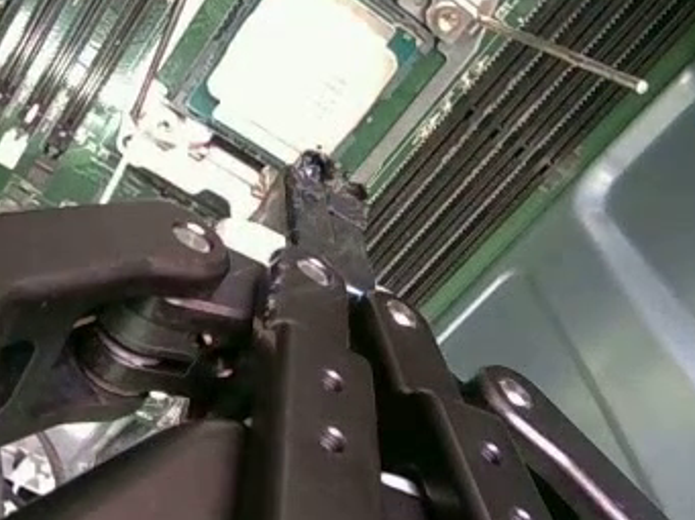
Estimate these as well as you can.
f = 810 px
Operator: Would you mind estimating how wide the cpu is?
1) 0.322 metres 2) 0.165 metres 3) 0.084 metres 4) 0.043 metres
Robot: 4) 0.043 metres
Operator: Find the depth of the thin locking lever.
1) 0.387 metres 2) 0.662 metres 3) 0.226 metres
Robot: 3) 0.226 metres
